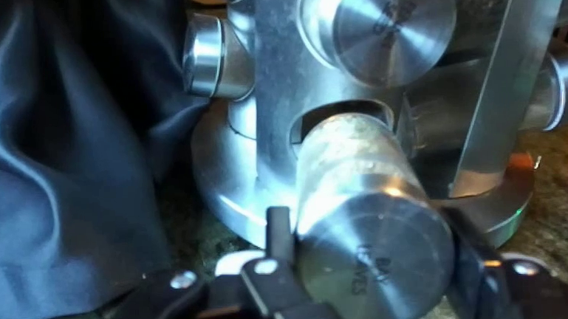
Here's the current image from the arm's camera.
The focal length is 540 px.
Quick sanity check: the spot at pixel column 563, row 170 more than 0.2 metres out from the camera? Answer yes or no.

Yes

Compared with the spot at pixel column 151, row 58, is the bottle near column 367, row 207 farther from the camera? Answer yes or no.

No

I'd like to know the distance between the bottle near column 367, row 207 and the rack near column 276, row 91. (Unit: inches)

Roughly 4.2 inches in a straight line.

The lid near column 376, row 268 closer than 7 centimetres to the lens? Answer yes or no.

No

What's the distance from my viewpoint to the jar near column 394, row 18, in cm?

18.6 centimetres.

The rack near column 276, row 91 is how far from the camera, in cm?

The camera is 23.8 centimetres from the rack near column 276, row 91.

